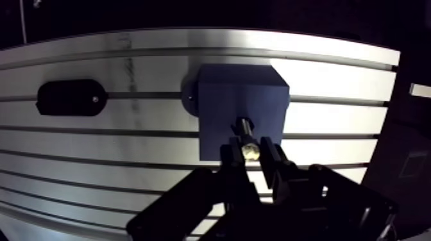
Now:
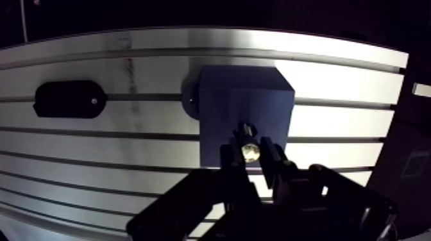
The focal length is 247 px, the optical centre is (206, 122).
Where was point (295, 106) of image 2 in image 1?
[291, 103]
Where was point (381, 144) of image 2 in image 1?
[375, 140]
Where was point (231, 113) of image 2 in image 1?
[229, 109]
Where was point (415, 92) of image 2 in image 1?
[413, 92]
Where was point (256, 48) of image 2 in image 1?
[252, 47]
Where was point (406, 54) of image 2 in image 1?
[399, 53]
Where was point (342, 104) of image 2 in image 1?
[337, 101]
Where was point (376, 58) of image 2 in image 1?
[369, 56]
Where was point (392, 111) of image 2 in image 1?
[386, 108]
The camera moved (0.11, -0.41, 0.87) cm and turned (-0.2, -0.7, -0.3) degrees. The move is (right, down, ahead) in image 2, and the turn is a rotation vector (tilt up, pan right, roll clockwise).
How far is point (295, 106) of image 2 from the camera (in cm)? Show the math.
Match in image 1: (291, 103)
Lens distortion: too large to triangulate
Estimated depth ≈ 26.2 cm
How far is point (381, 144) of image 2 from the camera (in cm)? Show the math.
Match in image 1: (375, 140)
Lens distortion: too large to triangulate
Estimated depth ≈ 27.9 cm
